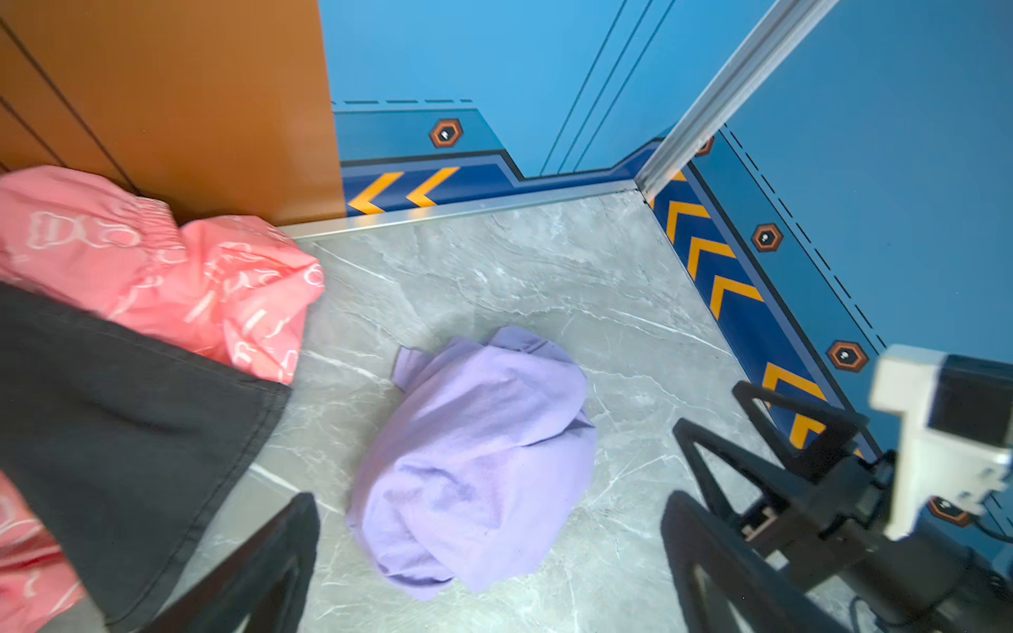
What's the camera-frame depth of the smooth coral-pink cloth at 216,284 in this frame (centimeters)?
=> 36.1 centimeters.
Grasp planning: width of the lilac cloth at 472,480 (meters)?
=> 0.225 meters.
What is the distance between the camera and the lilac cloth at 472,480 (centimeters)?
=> 33.5 centimeters.
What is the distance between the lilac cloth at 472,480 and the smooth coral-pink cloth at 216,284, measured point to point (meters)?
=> 0.317 meters.
